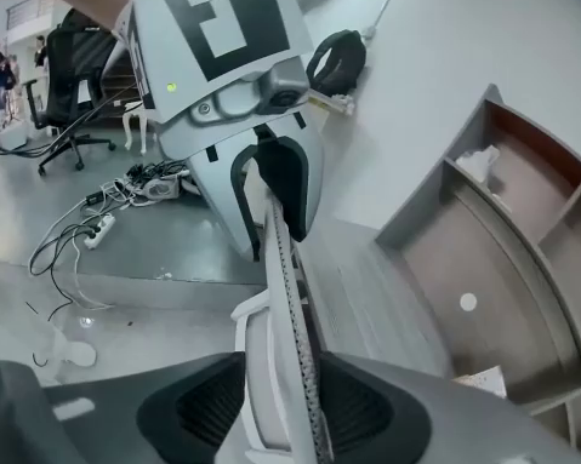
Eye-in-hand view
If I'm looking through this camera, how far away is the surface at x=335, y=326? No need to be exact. about 31 centimetres
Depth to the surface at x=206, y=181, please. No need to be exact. about 10 centimetres
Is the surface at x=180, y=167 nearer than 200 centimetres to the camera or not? yes
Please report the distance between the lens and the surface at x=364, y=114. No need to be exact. about 91 centimetres
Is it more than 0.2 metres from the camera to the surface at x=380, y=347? yes
